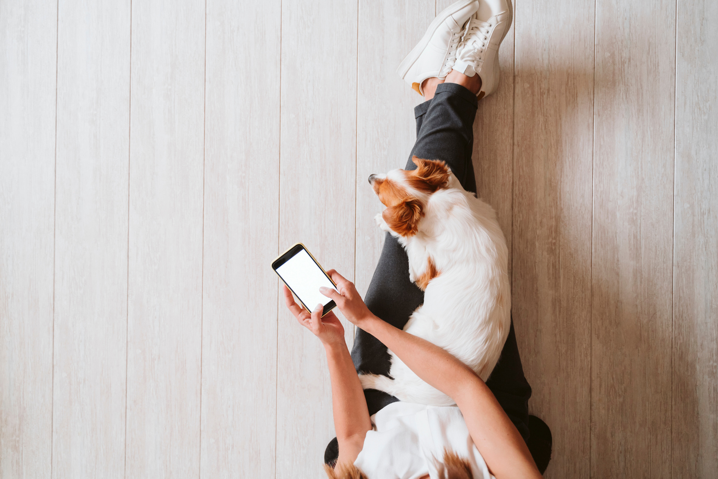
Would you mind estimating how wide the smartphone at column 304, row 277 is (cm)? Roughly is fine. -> 7 cm.
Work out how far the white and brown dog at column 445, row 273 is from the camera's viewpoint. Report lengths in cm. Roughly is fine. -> 74 cm.
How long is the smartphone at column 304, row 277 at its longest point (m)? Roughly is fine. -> 0.15 m.
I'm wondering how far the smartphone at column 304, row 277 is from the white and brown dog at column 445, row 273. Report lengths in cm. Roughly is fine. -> 27 cm.
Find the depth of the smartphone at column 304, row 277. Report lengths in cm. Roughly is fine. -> 82 cm.
